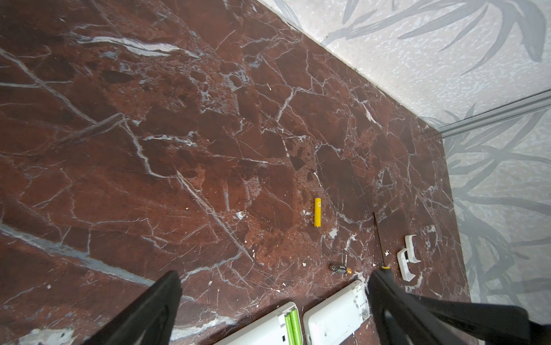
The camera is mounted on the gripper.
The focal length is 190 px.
Lining my fingers up with the yellow battery at x=318, y=200 takes a sideways move of 3 in to the right.
Measured along the approach axis, the fingertips are short of the yellow battery at x=318, y=200 by 8 in.
